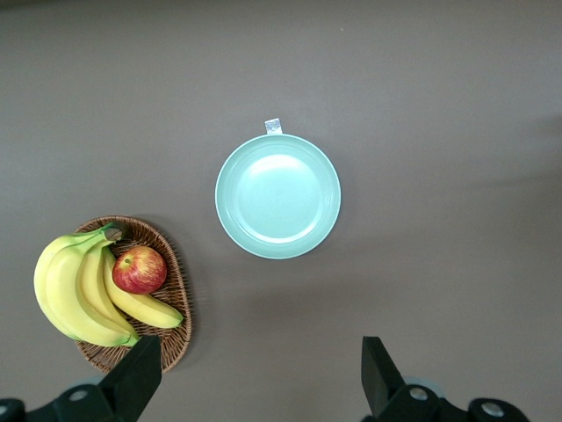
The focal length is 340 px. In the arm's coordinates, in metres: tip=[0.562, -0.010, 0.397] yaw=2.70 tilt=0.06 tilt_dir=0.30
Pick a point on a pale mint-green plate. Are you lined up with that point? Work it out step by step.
Pale mint-green plate: at (277, 192)
Where the gripper would land: (287, 222)
Offset right in the image ≈ -0.015 m
Offset up in the image ≈ 0.048 m
Image right, in the arm's axes = (cos(yaw), sin(yaw)) = (cos(2.70), sin(2.70)) = (-0.904, 0.427)
Image up, in the arm's axes = (-sin(yaw), cos(yaw)) = (-0.427, -0.904)
Move = offset right * image right + offset up * image up = -0.015 * (-0.904, 0.427) + 0.048 * (-0.427, -0.904) = (-0.007, -0.050) m
New position = tip + move = (0.562, -0.010) + (-0.007, -0.050) = (0.555, -0.060) m
Length of the move = sqrt((-0.007)^2 + (-0.050)^2) = 0.050 m
Lined up (within 0.02 m)? 0.050 >= 0.02, so no
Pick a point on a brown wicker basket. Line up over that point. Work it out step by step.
Brown wicker basket: at (141, 233)
Where the gripper would land: (287, 222)
Offset right in the image ≈ -0.236 m
Offset up in the image ≈ -0.012 m
Image right, in the arm's axes = (cos(yaw), sin(yaw)) = (cos(2.70), sin(2.70)) = (-0.904, 0.427)
Image up, in the arm's axes = (-sin(yaw), cos(yaw)) = (-0.427, -0.904)
Move = offset right * image right + offset up * image up = -0.236 * (-0.904, 0.427) + (-0.012) * (-0.427, -0.904) = (0.218, -0.090) m
New position = tip + move = (0.562, -0.010) + (0.218, -0.090) = (0.780, -0.100) m
Length of the move = sqrt(0.218^2 + (-0.090)^2) = 0.236 m
Lined up before the move (within 0.02 m)? 0.236 >= 0.02, so no
